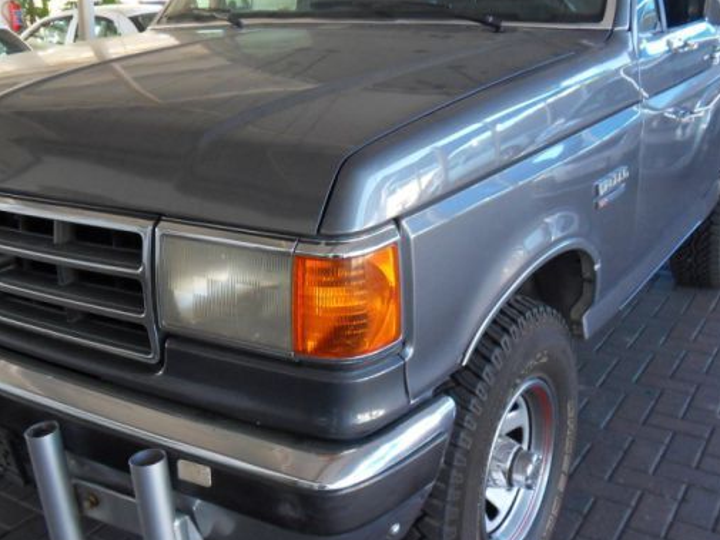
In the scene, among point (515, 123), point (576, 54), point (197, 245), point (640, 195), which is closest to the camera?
point (197, 245)

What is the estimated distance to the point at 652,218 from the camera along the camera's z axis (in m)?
3.10

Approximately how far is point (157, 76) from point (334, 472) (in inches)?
48.2

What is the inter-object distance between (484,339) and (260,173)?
76 cm

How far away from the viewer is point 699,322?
4.40 m

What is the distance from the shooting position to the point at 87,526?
2788 millimetres

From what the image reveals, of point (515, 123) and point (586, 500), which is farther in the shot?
point (586, 500)

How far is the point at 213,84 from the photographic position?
2103 millimetres

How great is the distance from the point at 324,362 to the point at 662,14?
207 cm

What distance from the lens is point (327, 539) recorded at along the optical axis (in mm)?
1649

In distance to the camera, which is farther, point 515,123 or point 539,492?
point 539,492

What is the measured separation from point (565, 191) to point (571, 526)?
1193 mm

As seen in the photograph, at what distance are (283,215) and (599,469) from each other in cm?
204

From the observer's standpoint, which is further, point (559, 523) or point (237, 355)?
point (559, 523)

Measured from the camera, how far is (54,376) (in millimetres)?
1915

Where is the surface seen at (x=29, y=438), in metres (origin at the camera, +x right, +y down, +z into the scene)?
(-0.71, 0.36, 1.78)

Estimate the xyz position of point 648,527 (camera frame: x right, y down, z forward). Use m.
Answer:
(0.93, 0.84, 2.82)

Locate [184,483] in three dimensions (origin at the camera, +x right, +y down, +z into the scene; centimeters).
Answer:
(-36, 44, 172)

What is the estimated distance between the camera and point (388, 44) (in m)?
2.53

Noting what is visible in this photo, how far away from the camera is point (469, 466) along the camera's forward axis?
203cm

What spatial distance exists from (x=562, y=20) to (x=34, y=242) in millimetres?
1803

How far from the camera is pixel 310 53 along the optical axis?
2462 millimetres

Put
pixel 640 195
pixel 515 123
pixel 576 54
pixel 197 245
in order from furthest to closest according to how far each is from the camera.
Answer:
pixel 640 195 > pixel 576 54 > pixel 515 123 > pixel 197 245
